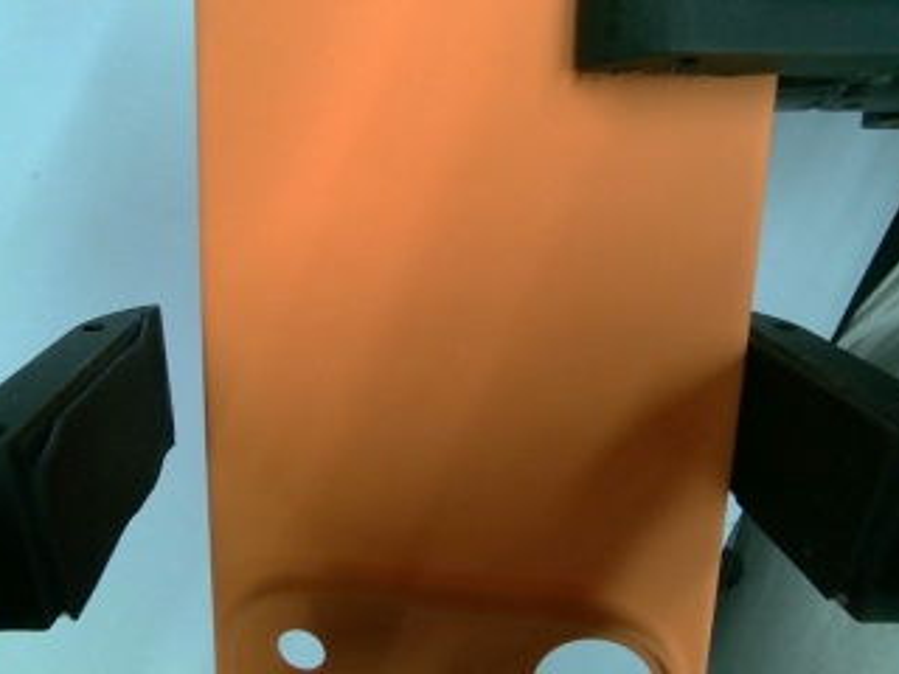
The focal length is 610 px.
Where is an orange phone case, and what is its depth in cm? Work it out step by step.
Location: (478, 223)
Endpoints: (206, 337), (745, 337)
Size in the image = 745 - 206 = 539 px
Real size ≈ 7.2 cm
Distance = focal length · real size / size in the image = 610 · 7.2 / 539 = 8.1 cm
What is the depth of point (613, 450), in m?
0.090
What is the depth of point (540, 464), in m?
0.083
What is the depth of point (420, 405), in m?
0.088
